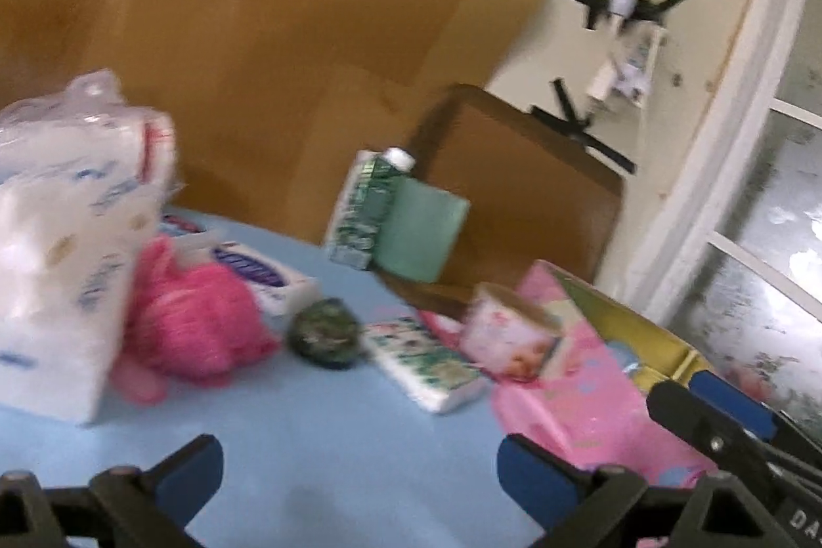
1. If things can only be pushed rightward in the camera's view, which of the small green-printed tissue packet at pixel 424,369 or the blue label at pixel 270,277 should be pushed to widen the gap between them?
the small green-printed tissue packet
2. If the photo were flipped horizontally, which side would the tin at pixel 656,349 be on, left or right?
left
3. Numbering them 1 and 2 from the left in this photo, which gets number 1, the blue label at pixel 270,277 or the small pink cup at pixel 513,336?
the blue label
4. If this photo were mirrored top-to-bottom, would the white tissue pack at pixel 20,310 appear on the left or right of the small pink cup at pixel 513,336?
left
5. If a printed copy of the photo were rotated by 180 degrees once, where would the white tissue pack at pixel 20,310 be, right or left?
right
